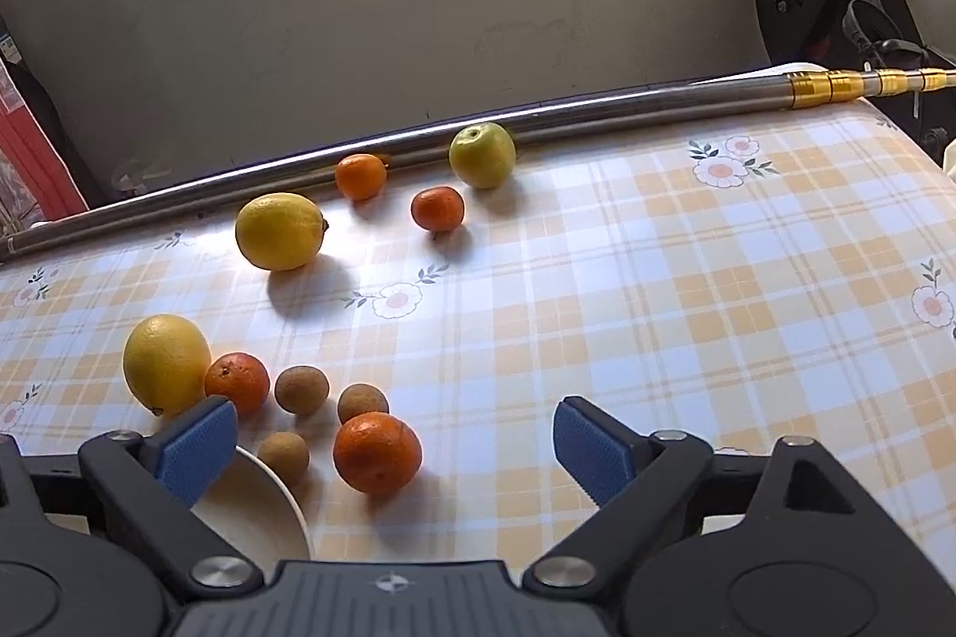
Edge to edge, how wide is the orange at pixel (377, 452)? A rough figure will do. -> roughly 4 cm
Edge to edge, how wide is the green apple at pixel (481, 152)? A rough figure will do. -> roughly 5 cm
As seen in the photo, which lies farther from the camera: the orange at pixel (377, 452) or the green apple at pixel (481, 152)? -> The green apple lies farther out.
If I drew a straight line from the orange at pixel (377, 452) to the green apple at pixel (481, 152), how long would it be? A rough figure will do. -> The distance is about 23 cm.
